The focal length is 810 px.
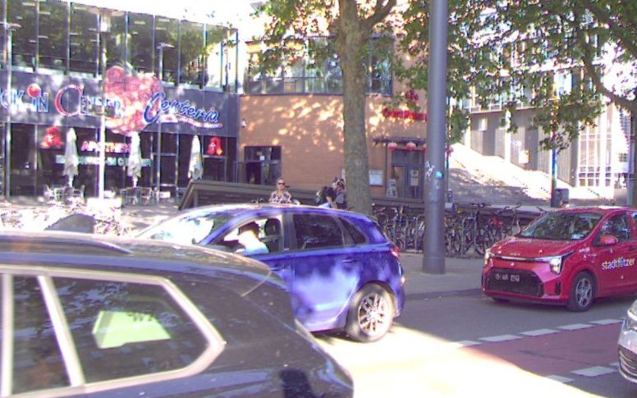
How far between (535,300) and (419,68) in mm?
7423

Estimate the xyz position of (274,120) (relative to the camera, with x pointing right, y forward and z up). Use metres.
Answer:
(-2.41, 45.77, 4.22)

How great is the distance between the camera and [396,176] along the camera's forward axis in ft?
165

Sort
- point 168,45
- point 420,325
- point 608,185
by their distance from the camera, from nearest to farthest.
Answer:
point 420,325 < point 168,45 < point 608,185

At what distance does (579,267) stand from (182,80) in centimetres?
3630

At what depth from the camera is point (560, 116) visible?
31.9m

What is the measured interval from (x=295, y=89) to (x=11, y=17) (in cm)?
1665

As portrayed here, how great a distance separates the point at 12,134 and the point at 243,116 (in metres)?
12.6

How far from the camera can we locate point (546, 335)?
356 inches

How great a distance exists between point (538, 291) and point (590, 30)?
710 inches

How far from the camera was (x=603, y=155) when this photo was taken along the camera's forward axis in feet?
227

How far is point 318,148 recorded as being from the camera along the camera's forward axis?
4515 cm

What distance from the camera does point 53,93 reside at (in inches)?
1611

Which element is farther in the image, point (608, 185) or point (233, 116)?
point (608, 185)

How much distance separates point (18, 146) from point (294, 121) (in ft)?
46.8

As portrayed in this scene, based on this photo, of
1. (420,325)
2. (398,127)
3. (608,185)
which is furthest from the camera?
(608,185)

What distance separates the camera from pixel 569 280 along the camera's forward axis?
11191mm

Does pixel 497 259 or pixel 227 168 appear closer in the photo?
pixel 497 259

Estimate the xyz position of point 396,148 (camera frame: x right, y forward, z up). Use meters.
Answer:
(5.05, 51.92, 3.10)

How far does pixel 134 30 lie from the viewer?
1951 inches

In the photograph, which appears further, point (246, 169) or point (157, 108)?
point (246, 169)

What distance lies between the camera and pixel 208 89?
4578 centimetres

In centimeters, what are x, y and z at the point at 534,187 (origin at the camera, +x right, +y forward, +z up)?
(1804, 6678, 94)
